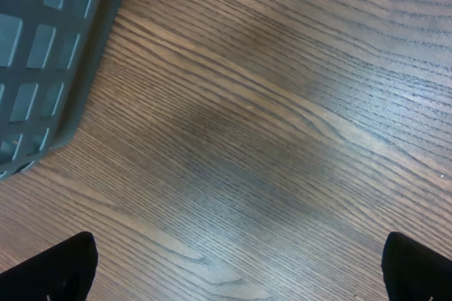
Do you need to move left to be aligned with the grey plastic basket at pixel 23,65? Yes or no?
yes

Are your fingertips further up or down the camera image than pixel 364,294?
up

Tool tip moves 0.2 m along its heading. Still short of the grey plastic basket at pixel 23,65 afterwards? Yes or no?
no

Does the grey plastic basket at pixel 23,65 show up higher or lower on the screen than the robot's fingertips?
higher

